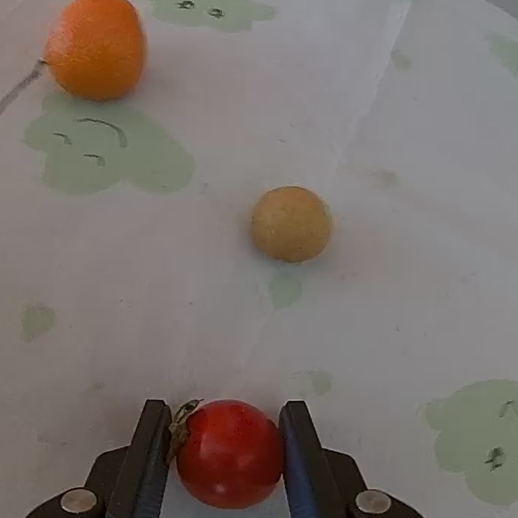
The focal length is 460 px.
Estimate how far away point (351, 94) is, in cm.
17.9
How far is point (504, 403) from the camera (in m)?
0.140
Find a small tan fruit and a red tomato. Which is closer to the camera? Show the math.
Small tan fruit: at (291, 223), depth ≈ 13.6 cm
Red tomato: at (231, 463), depth ≈ 10.7 cm
Depths: 10.7 < 13.6
Answer: red tomato
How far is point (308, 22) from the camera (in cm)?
19.3
